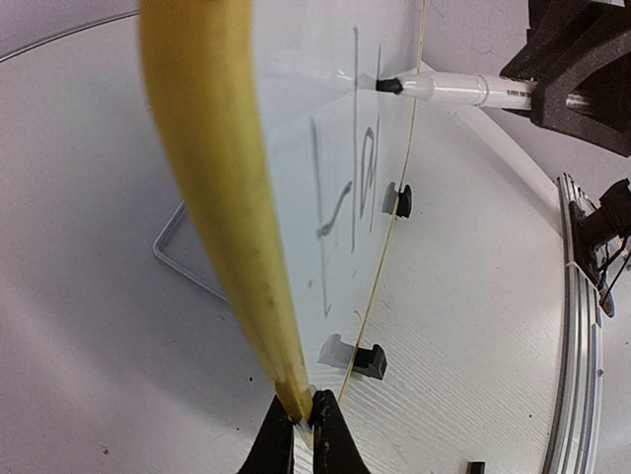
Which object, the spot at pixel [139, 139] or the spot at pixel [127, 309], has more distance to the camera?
the spot at pixel [139, 139]
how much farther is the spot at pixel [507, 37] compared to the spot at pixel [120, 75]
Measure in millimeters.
233 mm
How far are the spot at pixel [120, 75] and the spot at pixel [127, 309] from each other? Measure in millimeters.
245 mm
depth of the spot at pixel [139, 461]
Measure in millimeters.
139 mm
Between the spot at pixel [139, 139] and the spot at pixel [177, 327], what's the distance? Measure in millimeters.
161 mm
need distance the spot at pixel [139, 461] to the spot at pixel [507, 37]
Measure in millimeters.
809 mm
